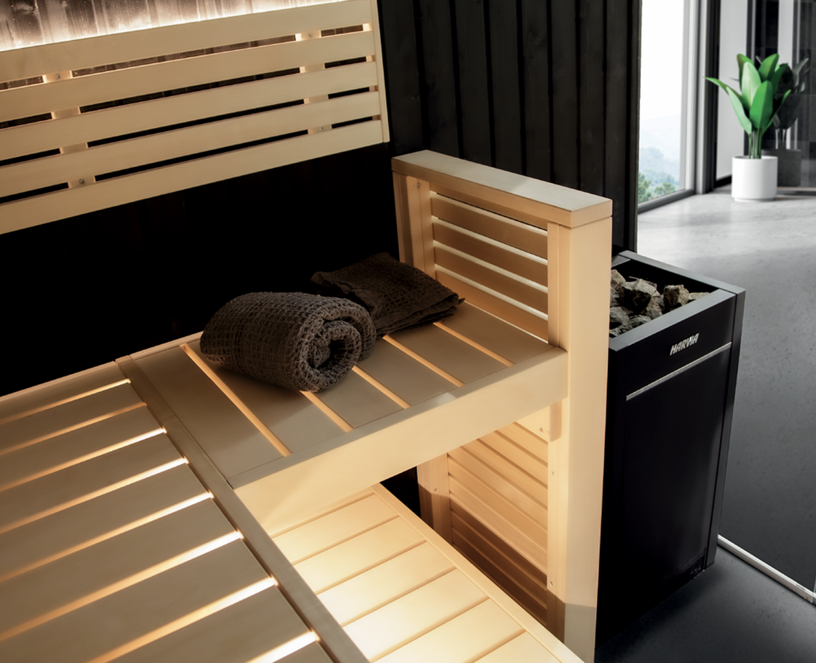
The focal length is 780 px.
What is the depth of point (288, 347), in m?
1.30
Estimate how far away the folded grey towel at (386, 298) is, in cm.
151.5
